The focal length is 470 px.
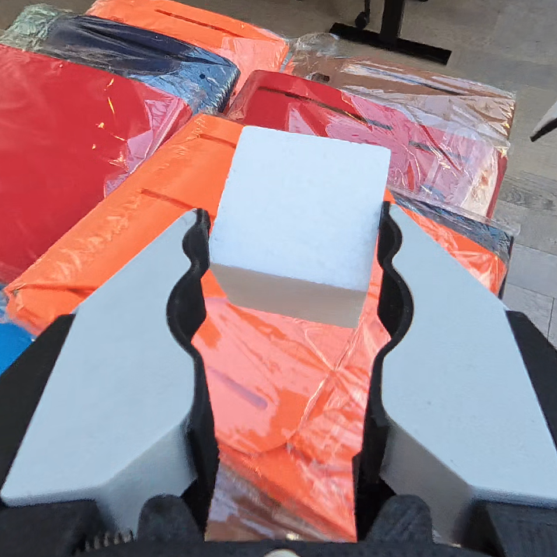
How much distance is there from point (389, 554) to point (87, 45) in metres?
0.735

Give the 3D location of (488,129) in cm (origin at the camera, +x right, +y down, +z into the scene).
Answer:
(27.0, -19.3, 58.1)

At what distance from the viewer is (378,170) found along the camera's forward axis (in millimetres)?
143

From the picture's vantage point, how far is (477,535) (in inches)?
2.48

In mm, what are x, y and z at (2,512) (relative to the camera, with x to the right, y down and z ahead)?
(-35, 30, 64)

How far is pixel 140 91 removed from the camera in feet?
1.738

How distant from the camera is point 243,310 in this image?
14.02 inches

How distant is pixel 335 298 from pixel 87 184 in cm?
41.7

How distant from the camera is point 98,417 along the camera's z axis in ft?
0.245

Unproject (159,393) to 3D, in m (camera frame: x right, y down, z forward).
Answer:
(-0.019, 0.018, 0.078)

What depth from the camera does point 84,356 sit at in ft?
0.280

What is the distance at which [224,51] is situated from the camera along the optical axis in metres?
0.700

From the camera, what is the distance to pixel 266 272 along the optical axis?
0.136 m

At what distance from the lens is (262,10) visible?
2252 mm
